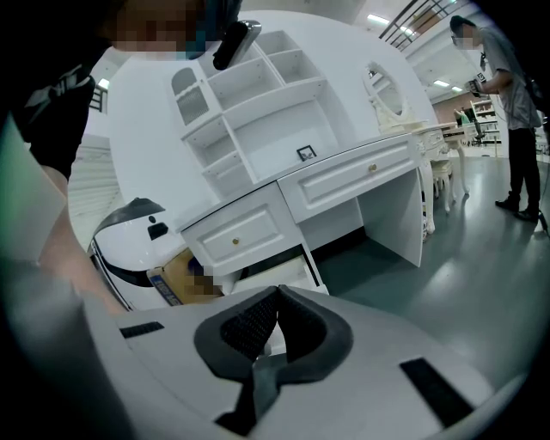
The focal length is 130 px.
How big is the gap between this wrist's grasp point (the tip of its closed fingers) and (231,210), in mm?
329

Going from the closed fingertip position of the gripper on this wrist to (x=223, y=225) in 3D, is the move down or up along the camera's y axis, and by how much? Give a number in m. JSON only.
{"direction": "up", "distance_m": 0.037}

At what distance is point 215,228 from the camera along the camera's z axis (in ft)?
1.35

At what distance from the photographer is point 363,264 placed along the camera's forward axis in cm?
82.7

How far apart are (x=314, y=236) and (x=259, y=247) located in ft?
2.66

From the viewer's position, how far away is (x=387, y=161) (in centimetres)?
35.5

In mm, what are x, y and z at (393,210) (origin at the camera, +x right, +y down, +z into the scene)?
(741, -61, 658)

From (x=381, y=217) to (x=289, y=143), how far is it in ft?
2.90

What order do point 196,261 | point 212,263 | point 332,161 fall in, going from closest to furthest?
point 332,161
point 212,263
point 196,261

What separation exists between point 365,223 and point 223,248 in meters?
1.17

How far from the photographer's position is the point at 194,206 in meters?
1.03

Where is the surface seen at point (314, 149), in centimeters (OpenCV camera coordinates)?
(29.8, -55.0, 91.9)

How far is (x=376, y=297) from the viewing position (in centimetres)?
56.3

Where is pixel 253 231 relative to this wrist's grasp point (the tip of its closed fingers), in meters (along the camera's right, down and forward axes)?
(-0.063, -0.018, 0.307)

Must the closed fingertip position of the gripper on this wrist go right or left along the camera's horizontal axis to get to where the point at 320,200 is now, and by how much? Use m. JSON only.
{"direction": "right", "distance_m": 0.144}

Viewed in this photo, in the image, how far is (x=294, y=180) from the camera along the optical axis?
37.1 centimetres

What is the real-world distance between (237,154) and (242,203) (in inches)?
18.99

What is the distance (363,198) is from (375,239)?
37.3 cm

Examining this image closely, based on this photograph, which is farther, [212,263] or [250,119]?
[250,119]

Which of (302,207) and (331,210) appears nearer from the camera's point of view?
(302,207)

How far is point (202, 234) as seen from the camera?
41.5 cm

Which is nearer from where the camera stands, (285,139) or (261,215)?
(261,215)

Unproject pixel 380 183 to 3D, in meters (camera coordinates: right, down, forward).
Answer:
(0.363, -0.129, 0.373)

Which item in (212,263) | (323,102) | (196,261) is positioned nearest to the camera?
(212,263)

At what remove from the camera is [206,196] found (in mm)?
1005

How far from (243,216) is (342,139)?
0.95 metres

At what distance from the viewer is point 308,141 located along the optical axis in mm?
902
